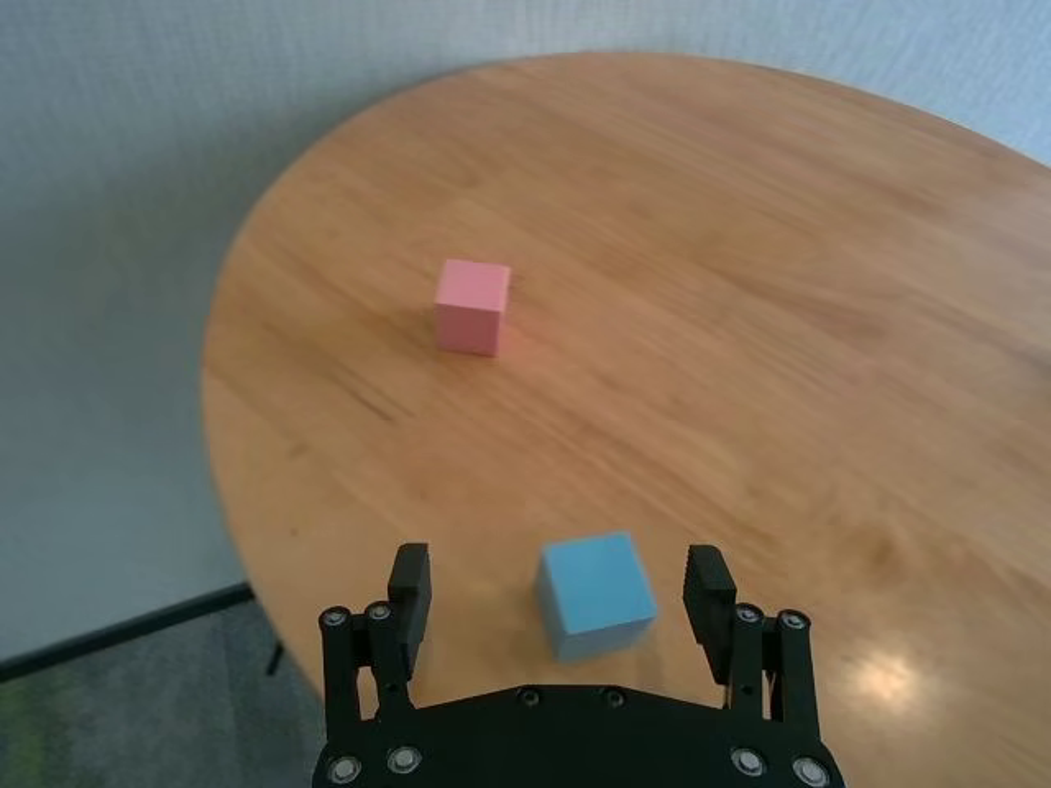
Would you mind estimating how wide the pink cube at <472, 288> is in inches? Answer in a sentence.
The real-world width of the pink cube at <472, 288> is close to 1.2 in.
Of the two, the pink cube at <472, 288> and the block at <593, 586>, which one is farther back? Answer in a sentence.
From the camera's viewpoint, the farther of the pink cube at <472, 288> and the block at <593, 586> is the pink cube.
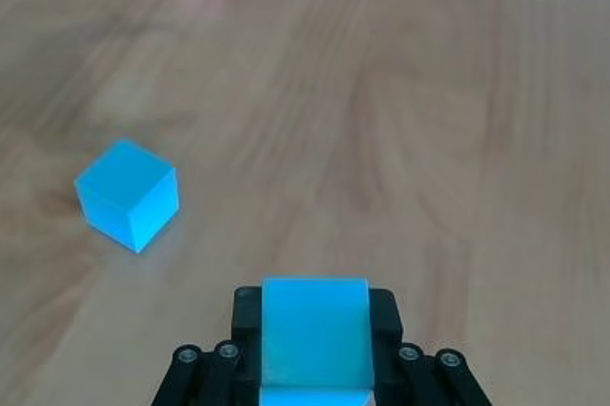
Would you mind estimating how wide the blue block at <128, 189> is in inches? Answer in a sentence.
The real-world width of the blue block at <128, 189> is close to 1.6 in.
